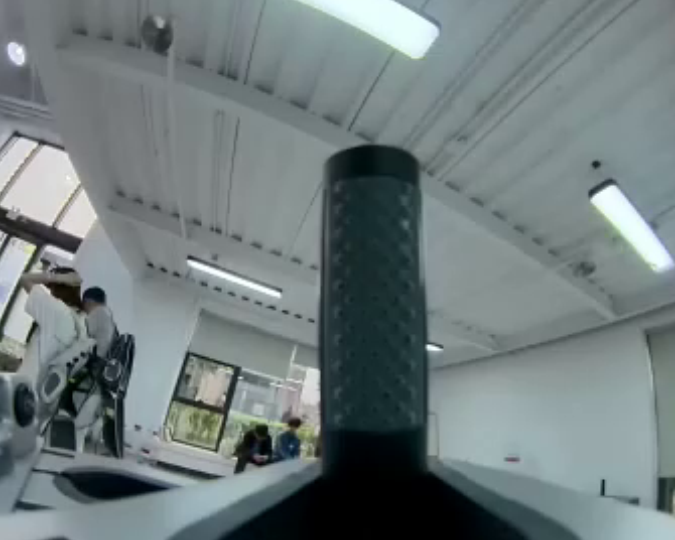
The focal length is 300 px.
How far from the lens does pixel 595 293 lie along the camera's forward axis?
241.6cm

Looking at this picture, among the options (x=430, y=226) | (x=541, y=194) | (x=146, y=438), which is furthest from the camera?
(x=146, y=438)

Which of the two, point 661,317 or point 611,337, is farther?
point 611,337

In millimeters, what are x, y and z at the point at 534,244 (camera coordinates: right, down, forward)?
(1617, -242, 2212)

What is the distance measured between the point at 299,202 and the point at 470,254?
1610 mm

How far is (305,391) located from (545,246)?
4309 millimetres

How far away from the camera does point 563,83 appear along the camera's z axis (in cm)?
122.5

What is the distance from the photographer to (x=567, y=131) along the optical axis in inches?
56.21

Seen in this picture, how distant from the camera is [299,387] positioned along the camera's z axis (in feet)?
16.431

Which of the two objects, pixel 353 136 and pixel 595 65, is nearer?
pixel 595 65

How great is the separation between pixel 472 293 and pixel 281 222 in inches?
85.91

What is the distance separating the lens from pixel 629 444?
1.916 metres

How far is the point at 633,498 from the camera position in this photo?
1498mm

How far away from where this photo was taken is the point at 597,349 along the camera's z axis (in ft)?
8.865

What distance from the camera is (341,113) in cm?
182.2

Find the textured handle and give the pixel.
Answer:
(371, 351)

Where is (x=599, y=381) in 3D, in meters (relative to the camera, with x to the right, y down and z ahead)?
(2.913, 1.208, 2.520)

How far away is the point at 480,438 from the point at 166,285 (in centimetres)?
541.8
